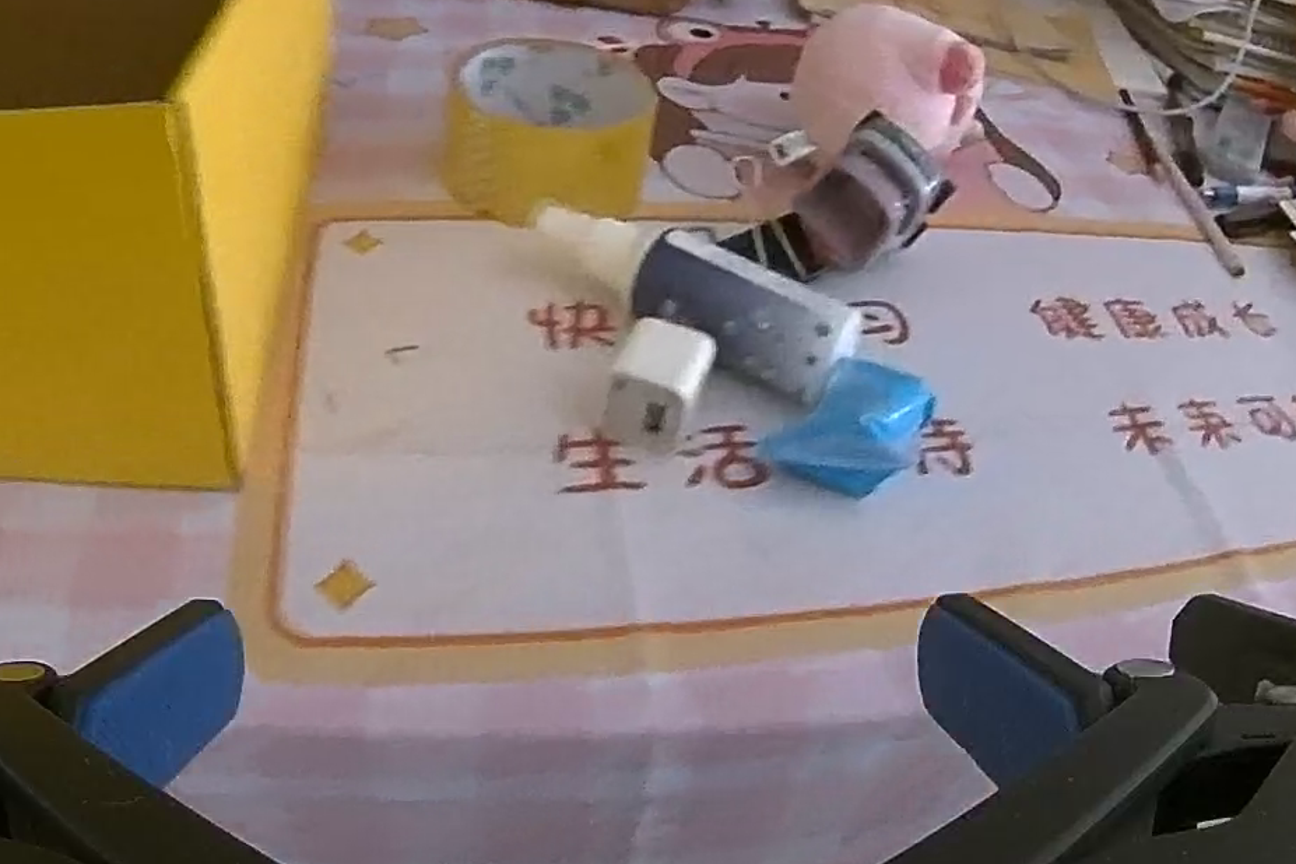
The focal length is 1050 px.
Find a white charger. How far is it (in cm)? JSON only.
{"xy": [660, 386], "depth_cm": 29.5}
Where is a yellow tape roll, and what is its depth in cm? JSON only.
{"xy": [548, 132], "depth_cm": 37.3}
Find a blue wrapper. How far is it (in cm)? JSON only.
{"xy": [849, 432], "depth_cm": 29.3}
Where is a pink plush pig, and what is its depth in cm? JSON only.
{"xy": [891, 76], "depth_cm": 40.3}
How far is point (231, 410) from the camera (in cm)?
26.2
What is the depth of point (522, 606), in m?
0.263
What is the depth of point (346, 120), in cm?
45.1
